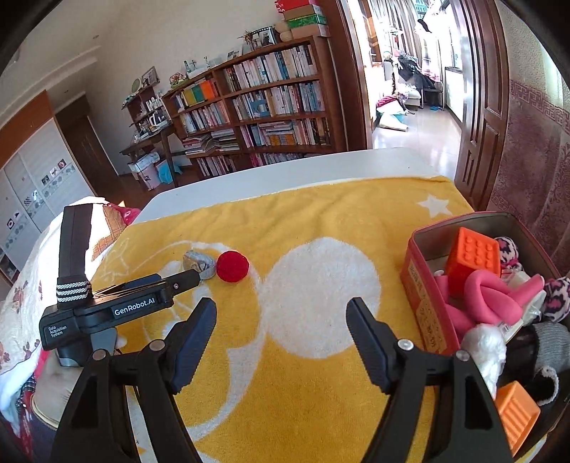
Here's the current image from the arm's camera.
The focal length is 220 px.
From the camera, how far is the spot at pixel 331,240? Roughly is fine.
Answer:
11 inches.
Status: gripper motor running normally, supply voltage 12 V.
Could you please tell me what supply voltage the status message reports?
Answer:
12 V
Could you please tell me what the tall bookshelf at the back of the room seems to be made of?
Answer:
Dark brown wood
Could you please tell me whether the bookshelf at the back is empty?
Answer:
No, the bookshelf is filled with books.
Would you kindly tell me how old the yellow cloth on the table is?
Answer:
Can't tell from the photo
